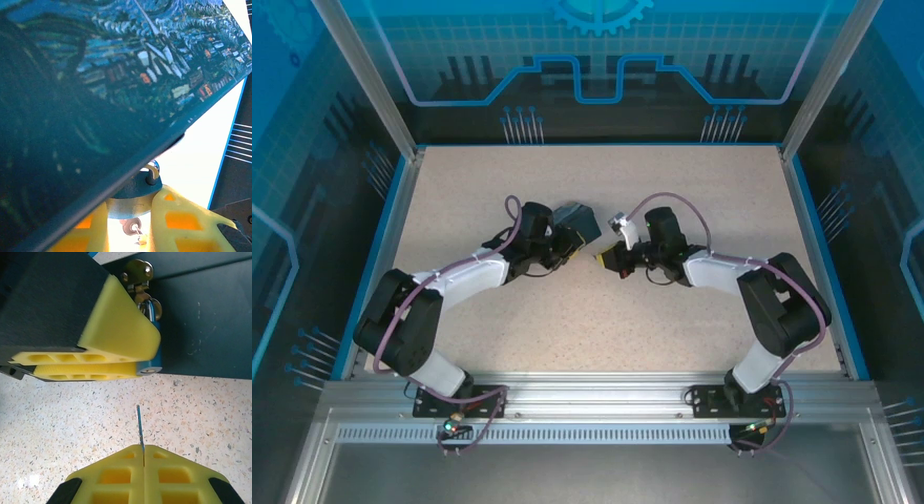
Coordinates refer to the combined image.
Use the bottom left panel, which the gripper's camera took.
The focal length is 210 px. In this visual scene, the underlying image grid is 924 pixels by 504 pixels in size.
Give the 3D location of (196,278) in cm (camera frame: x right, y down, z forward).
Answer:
(3.6, -5.2, 10.4)

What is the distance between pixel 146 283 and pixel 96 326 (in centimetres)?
5.4

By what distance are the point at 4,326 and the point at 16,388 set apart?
36.2 cm

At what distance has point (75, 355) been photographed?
0.300ft

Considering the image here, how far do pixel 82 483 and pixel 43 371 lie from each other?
0.239ft

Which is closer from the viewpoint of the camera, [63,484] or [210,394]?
[63,484]

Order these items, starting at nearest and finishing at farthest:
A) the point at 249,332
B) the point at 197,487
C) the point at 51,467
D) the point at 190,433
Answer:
the point at 197,487
the point at 249,332
the point at 190,433
the point at 51,467

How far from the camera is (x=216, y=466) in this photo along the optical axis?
15.9cm

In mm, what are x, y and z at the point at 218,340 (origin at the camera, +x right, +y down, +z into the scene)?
(50, -20, 107)

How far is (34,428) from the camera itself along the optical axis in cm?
31.2

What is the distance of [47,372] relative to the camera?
118 millimetres

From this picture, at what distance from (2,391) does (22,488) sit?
0.749 ft

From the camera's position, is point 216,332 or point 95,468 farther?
point 216,332

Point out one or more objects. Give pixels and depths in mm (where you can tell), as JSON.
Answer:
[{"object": "padlock", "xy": [152, 363], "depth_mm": 104}, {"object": "key", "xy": [139, 427]}, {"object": "tin", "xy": [224, 320], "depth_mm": 103}]

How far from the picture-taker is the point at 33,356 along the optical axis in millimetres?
94

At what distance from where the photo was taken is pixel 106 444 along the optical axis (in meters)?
0.228

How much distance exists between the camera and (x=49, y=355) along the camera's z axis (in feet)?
0.289

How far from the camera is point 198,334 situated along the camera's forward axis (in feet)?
0.367
